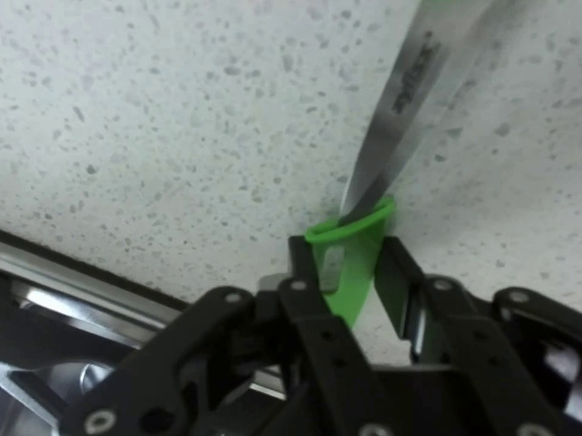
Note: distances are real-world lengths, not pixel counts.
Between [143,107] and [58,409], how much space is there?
0.484 ft

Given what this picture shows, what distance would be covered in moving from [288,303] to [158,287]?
10.1cm

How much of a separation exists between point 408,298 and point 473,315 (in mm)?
30

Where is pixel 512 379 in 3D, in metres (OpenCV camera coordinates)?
(0.041, 0.030, 0.085)

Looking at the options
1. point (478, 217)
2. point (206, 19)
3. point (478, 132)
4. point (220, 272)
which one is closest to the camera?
point (206, 19)

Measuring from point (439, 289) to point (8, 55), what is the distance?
14.4 centimetres

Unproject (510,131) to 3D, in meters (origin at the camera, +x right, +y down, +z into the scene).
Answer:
(0.067, -0.027, 0.142)

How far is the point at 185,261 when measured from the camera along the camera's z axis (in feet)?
0.611

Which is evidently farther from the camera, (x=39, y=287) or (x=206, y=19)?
(x=39, y=287)

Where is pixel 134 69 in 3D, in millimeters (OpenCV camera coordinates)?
(-47, -45, 131)

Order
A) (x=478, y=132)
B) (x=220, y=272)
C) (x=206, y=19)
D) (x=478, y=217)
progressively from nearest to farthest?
(x=206, y=19) → (x=478, y=132) → (x=478, y=217) → (x=220, y=272)

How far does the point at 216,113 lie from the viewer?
0.460 ft

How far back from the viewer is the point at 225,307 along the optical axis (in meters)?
0.113

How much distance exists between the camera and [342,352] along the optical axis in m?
0.092

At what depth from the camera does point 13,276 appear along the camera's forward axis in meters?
0.176

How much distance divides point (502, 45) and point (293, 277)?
8.6cm

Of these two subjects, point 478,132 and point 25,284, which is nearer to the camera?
point 478,132

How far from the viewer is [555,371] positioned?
0.387ft

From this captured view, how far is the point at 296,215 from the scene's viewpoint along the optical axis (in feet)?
0.549

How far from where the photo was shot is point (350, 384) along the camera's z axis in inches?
3.20

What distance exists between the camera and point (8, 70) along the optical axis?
132 millimetres

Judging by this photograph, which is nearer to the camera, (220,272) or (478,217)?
(478,217)
